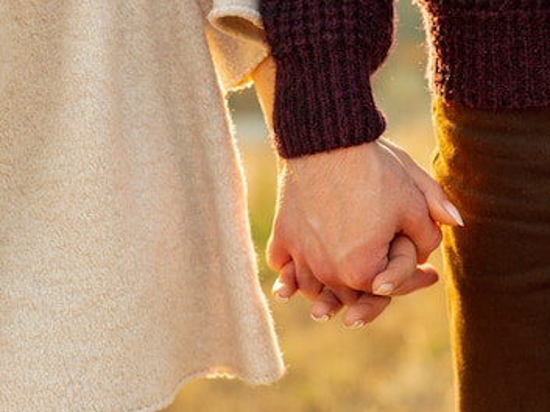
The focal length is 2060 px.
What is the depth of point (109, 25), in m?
1.567
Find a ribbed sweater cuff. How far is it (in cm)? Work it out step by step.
Location: (324, 102)
Endpoints: (276, 142), (366, 66)
Apparent size = √((366 - 276)² + (142 - 66)²) = 118 px
True size ≈ 9.2 cm
Depth = focal length × true size / apparent size = 2060 × 9.2 / 118 = 160.6 cm
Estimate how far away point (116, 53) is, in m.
1.579
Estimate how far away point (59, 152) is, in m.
1.563
